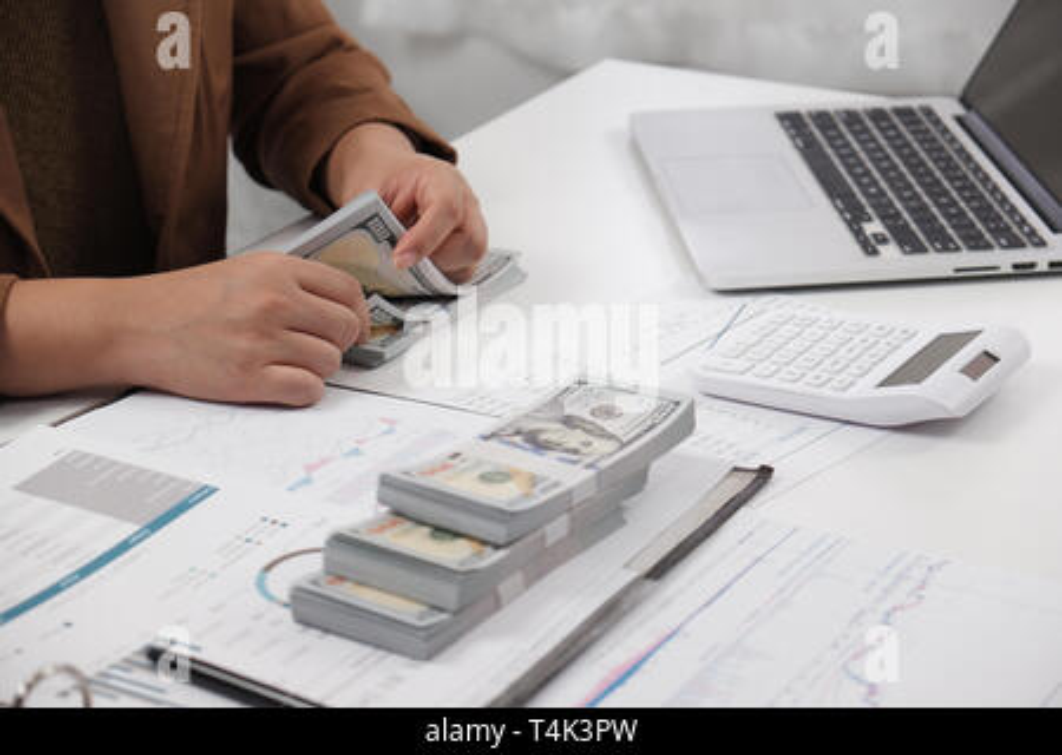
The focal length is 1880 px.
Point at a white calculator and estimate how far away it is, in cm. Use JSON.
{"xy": [855, 364], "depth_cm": 89.1}
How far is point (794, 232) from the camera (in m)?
1.044
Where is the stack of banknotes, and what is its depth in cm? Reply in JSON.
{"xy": [489, 517], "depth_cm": 73.1}
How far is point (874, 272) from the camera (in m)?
1.007
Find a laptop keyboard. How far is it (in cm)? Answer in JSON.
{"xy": [907, 182], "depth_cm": 109.2}
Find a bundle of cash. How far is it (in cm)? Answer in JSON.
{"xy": [421, 616], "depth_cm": 71.7}
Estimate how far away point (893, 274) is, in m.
1.008
